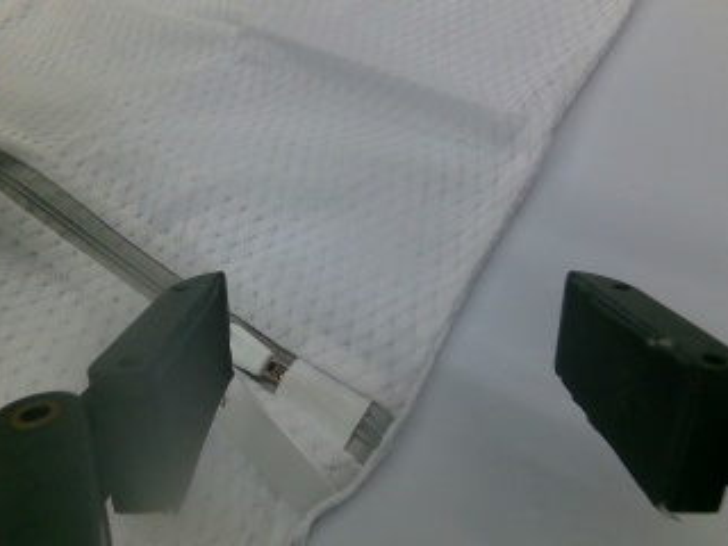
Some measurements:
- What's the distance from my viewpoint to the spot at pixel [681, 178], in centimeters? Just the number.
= 17.0
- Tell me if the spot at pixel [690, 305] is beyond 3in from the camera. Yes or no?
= yes
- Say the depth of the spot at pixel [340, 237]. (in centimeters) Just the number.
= 16.6
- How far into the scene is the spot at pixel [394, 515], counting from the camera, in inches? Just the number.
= 4.9
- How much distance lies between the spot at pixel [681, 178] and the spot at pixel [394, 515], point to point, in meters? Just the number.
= 0.144
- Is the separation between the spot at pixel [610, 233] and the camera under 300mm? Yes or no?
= yes
